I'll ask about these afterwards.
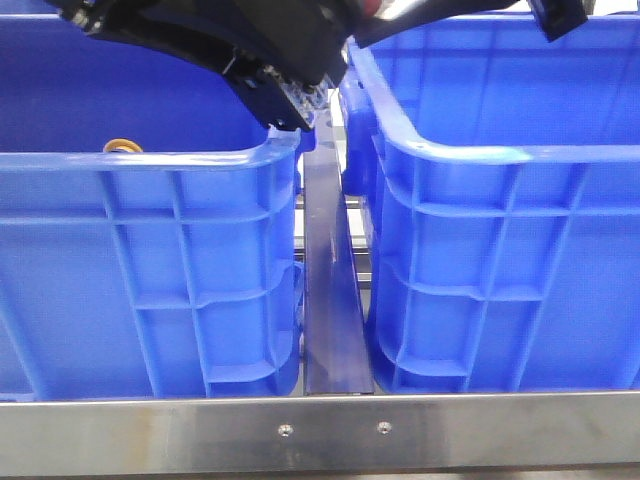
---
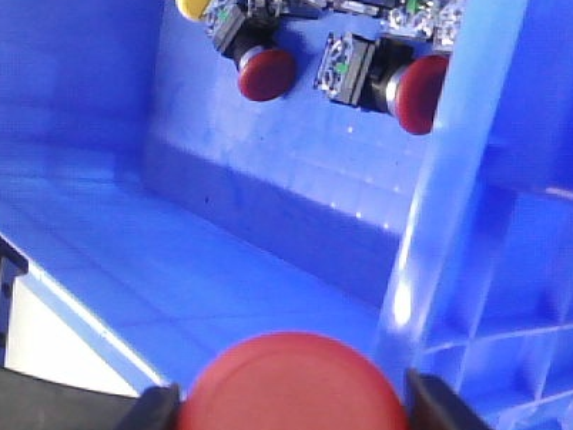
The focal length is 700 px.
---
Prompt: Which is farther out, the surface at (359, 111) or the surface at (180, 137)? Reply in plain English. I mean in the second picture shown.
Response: Seen from the camera, of the surface at (359, 111) and the surface at (180, 137) the further one is the surface at (180, 137).

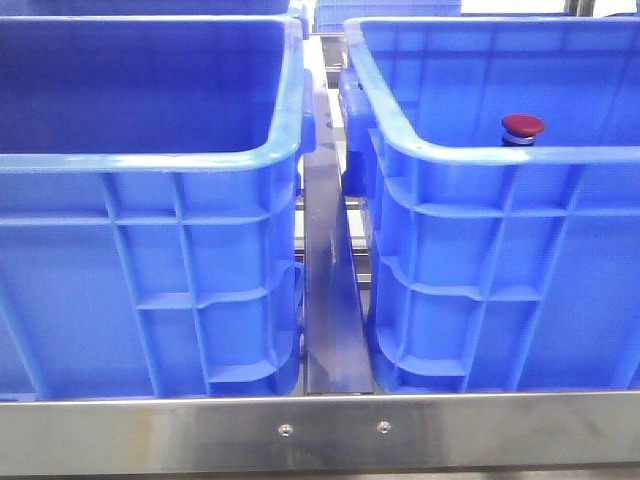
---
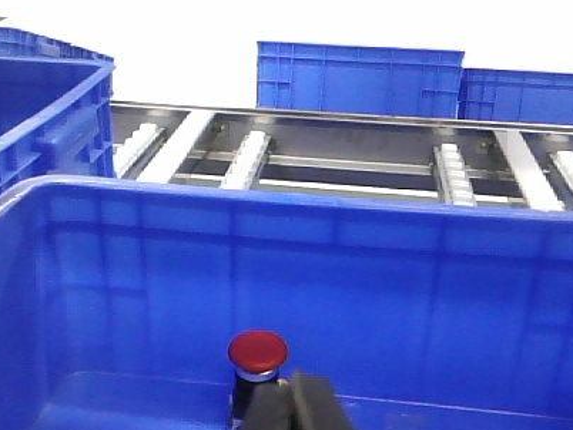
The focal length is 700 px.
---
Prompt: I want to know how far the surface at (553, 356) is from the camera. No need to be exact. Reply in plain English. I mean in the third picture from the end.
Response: The surface at (553, 356) lies at roughly 9 inches from the camera.

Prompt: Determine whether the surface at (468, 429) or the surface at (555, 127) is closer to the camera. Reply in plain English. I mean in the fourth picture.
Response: The nearer to the camera, of the surface at (468, 429) and the surface at (555, 127), is the surface at (468, 429).

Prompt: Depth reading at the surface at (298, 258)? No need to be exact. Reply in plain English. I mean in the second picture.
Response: The surface at (298, 258) lies at roughly 17 inches from the camera.

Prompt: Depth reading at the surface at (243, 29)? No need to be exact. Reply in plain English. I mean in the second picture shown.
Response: The camera sees the surface at (243, 29) at a depth of 18 inches.

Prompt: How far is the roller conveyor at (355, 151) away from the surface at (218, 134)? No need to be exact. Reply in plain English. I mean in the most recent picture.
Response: The distance of the roller conveyor at (355, 151) from the surface at (218, 134) is about 9 inches.

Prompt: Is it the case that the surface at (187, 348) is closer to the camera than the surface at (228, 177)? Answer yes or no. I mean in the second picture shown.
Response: Yes

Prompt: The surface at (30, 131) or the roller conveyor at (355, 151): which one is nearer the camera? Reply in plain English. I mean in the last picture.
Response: Comparing the surface at (30, 131) with the roller conveyor at (355, 151), the nearer to the camera is the surface at (30, 131).

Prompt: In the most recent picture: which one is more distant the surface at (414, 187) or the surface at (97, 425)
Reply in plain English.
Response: Of the surface at (414, 187) and the surface at (97, 425), the one with the larger depth is the surface at (414, 187).

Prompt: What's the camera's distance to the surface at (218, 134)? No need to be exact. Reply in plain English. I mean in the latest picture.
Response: The z-distance from the camera to the surface at (218, 134) is 43 inches.

